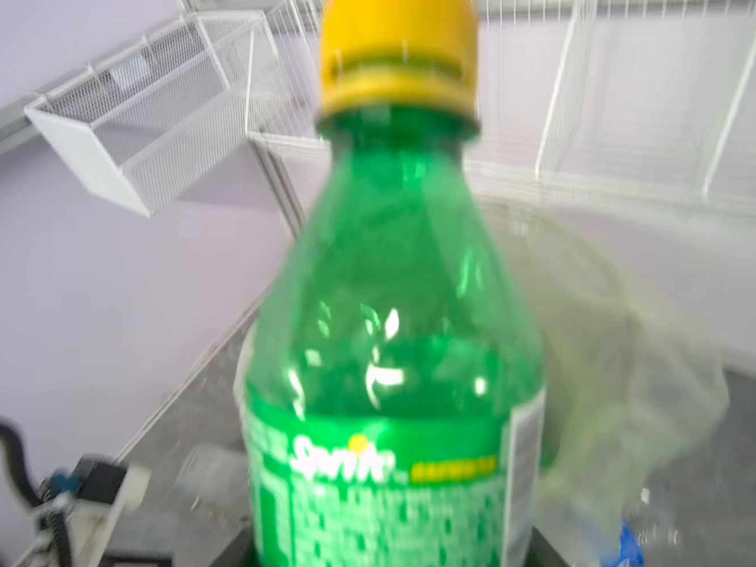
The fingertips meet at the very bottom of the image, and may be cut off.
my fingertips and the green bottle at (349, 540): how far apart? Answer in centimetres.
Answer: It measures 3.3 centimetres.
